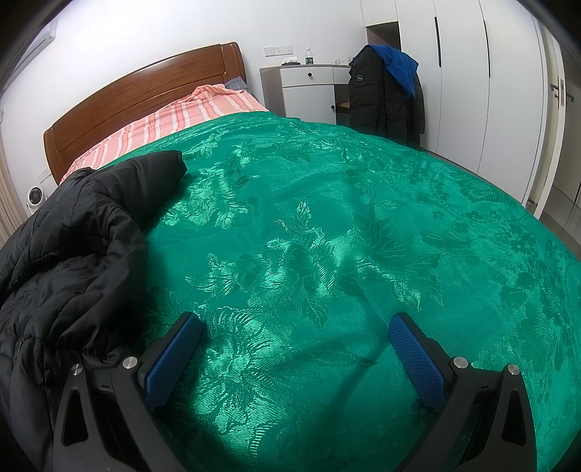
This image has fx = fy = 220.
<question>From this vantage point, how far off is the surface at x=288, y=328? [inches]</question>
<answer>4.0 in</answer>
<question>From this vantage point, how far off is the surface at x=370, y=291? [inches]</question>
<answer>4.3 in</answer>
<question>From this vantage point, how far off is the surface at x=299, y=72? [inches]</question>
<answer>45.7 in</answer>
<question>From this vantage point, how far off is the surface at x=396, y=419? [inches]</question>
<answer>2.5 in</answer>
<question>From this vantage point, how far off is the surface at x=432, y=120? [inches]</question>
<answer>52.5 in</answer>
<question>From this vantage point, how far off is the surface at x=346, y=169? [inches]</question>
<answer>8.0 in</answer>
